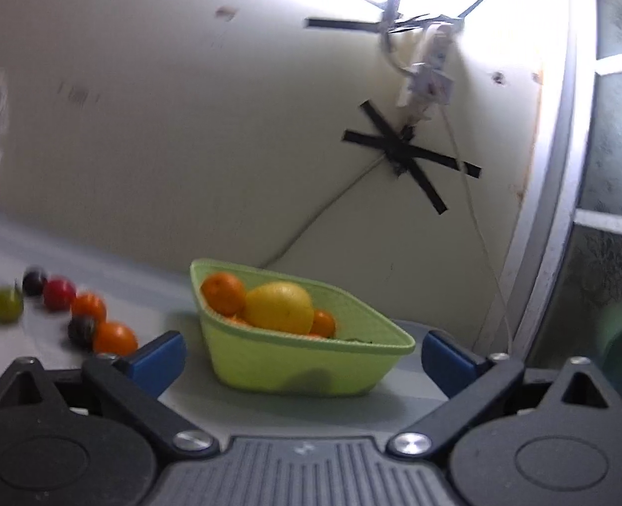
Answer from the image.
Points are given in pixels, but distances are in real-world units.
Q: how far pixel (310,390) from pixel (535,257)
Reply in plain English.
A: It comes to 476 mm.
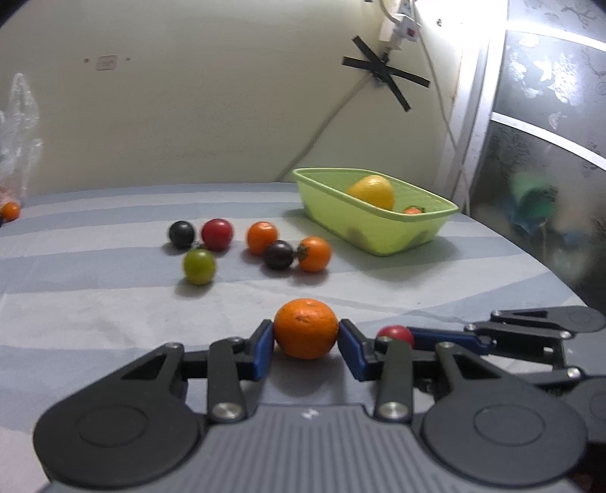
Q: how far pixel (338,189) from pixel (188,193)
Reply in plain English.
A: It comes to 220 mm.
